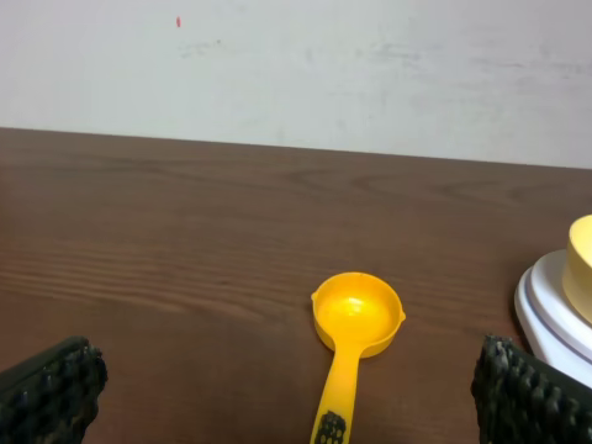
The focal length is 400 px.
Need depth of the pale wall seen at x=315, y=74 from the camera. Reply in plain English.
From the lens, the pale wall seen at x=315, y=74 is about 54.5 cm away.
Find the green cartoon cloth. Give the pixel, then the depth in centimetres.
I don't see any green cartoon cloth in this image.
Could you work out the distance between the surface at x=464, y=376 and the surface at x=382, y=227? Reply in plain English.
The 3D distance between the surface at x=464, y=376 and the surface at x=382, y=227 comes to 19.0 cm.
